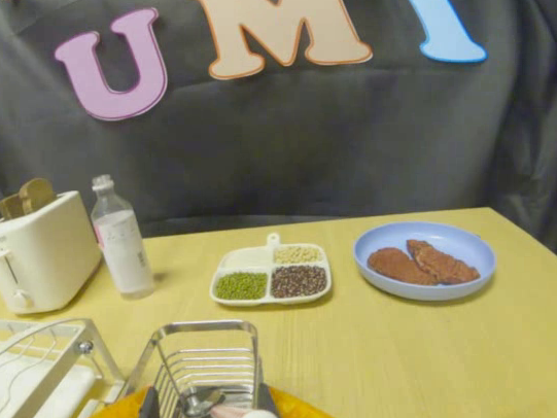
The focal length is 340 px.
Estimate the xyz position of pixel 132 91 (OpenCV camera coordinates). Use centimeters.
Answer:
(-32.5, -33.7, 70.8)

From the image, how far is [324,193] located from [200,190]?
284 mm

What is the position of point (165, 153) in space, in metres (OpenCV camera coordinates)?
(-0.256, -0.154, 0.750)

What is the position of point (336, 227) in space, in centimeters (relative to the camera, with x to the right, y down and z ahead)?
(10.4, 3.4, 59.9)

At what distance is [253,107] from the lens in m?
0.701

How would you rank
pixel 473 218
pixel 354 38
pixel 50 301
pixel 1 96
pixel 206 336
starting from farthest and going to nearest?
pixel 1 96, pixel 354 38, pixel 473 218, pixel 50 301, pixel 206 336

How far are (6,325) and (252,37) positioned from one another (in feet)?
2.428

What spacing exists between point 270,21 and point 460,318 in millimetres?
709

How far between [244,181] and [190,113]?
21.5 centimetres

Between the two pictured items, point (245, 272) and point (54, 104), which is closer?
point (245, 272)

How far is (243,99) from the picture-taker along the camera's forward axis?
69.8 centimetres

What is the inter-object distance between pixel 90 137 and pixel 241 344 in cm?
71.7

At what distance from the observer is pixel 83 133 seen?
745 millimetres

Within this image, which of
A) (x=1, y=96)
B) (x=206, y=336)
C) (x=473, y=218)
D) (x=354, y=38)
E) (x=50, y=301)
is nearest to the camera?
(x=206, y=336)

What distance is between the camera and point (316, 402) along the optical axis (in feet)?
0.800

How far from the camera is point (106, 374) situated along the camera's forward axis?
27.4 cm

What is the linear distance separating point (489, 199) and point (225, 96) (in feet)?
2.100

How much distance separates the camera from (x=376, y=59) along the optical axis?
640 mm

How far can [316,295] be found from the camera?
37.8cm

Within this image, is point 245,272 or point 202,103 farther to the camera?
point 202,103

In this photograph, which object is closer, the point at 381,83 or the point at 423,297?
the point at 423,297

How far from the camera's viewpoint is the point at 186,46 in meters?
0.666

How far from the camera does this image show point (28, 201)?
1.430 ft
